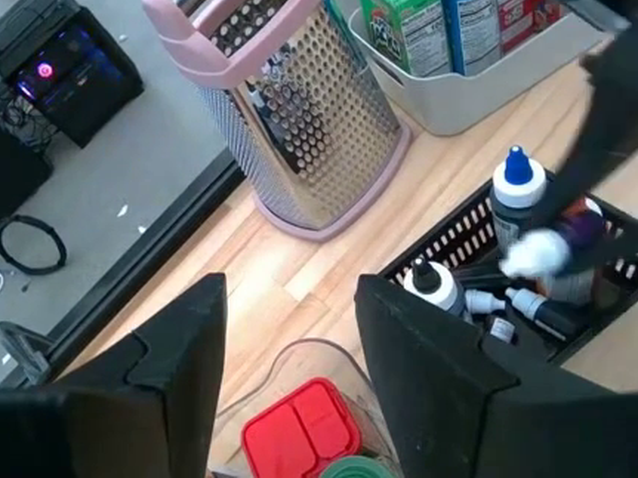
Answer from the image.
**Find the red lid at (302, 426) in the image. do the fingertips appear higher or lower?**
higher

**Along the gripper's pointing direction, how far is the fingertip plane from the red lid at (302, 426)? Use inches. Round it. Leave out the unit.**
5

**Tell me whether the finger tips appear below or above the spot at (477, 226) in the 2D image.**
below

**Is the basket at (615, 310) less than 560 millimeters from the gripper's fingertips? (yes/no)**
yes

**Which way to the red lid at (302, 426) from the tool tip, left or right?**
right

